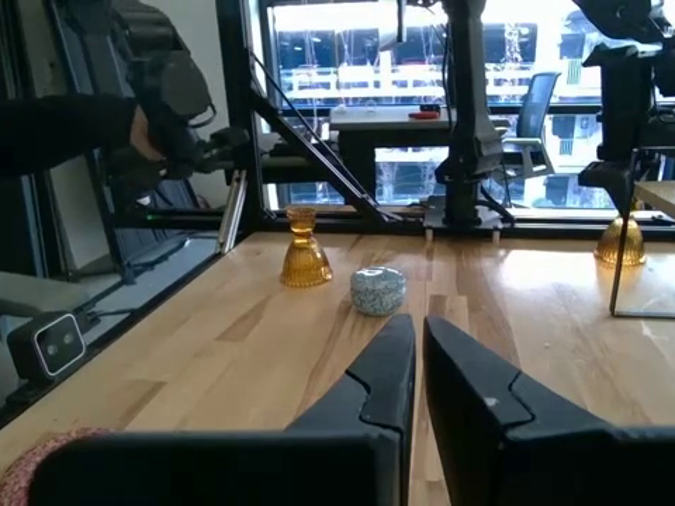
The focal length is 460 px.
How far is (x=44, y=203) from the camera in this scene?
10.798 ft

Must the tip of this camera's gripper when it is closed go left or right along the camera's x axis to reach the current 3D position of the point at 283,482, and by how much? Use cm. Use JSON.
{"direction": "left", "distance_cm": 2.5}

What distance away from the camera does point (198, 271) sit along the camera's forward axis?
0.656 meters

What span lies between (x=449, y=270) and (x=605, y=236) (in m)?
0.233

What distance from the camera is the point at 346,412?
61 millimetres

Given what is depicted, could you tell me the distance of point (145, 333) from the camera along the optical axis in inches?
19.61

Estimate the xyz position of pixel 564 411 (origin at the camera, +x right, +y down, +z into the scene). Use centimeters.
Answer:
(3.1, 2.2, 5.9)

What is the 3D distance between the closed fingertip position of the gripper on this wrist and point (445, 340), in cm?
2.1

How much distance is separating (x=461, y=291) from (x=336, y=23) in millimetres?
3244

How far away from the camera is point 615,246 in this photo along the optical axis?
59.0 cm

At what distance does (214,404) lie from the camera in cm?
37.9

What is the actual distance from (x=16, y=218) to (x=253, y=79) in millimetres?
3085

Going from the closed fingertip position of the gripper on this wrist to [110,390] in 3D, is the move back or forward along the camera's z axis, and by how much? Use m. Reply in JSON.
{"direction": "forward", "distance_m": 0.301}

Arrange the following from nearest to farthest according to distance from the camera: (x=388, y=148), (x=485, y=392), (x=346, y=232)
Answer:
1. (x=485, y=392)
2. (x=346, y=232)
3. (x=388, y=148)

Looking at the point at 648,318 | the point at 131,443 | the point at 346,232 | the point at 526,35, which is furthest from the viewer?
the point at 526,35

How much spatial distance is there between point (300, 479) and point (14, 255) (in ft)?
12.329

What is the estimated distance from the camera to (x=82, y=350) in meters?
0.445

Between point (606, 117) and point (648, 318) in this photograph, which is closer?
point (648, 318)

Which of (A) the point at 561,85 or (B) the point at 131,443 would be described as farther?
(A) the point at 561,85

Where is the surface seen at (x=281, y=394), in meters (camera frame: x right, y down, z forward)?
(-0.045, 0.118, 0.383)

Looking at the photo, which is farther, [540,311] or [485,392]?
[540,311]

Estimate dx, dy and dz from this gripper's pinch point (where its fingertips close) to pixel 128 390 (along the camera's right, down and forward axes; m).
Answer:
(-0.199, 0.099, 0.299)

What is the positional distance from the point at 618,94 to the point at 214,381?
542 mm

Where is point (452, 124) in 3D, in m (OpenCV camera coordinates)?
(0.183, -0.204, 0.707)

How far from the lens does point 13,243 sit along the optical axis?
10.314 ft

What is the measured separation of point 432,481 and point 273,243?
52.3 centimetres

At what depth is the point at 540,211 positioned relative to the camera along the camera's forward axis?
795 mm
